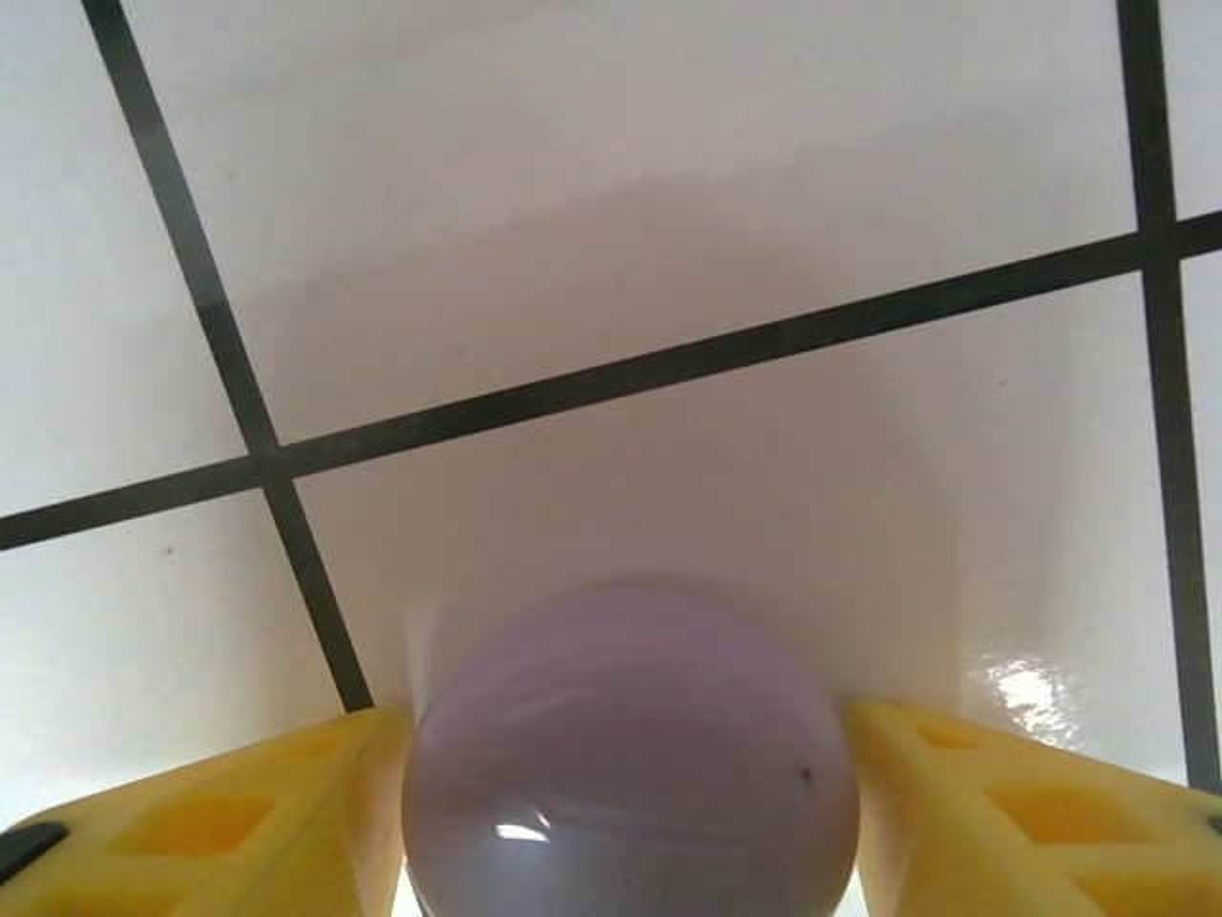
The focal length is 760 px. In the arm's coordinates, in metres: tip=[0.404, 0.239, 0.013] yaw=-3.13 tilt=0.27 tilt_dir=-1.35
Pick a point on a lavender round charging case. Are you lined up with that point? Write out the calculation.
Lavender round charging case: at (629, 755)
Going straight down, the gripper lands at: (627, 744)
Error right in the image: about 0.001 m
Error up in the image: about 0.008 m
Image right, in the arm's axes = (cos(yaw), sin(yaw)) = (cos(-3.13), sin(-3.13)) = (-1.000, -0.012)
Image up, in the arm's axes = (-sin(yaw), cos(yaw)) = (0.012, -1.000)
Move = error right * image right + error up * image up = 0.001 * (-1.000, -0.012) + 0.008 * (0.012, -1.000) = (-0.001, -0.008) m
Goal = tip + move = (0.404, 0.239) + (-0.001, -0.008) = (0.403, 0.231) m
Length of the move = sqrt((-0.001)^2 + (-0.008)^2) = 0.008 m
Lined up (within 0.02 m)? 0.008 < 0.02, so yes
